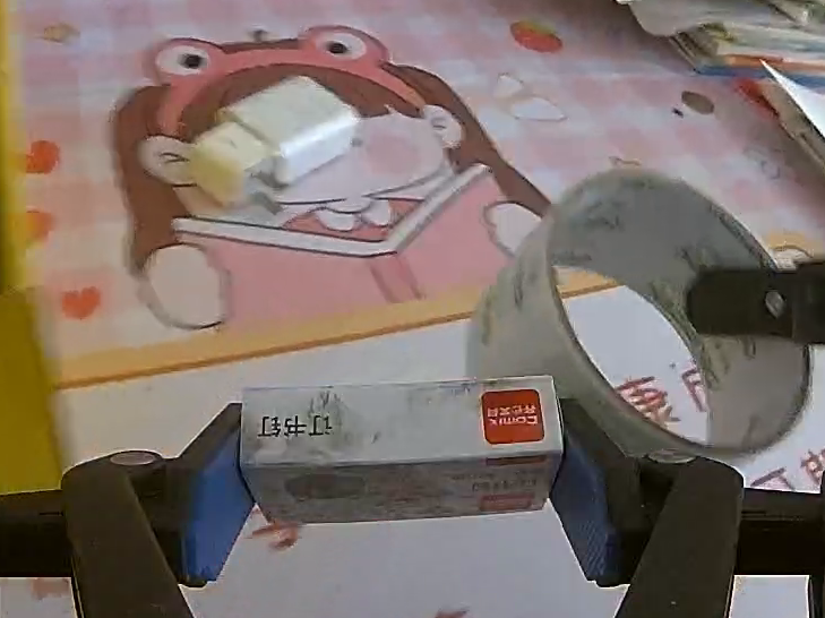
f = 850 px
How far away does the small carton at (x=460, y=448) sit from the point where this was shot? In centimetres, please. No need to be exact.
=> 12 cm
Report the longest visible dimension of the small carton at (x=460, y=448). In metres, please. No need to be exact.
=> 0.05 m
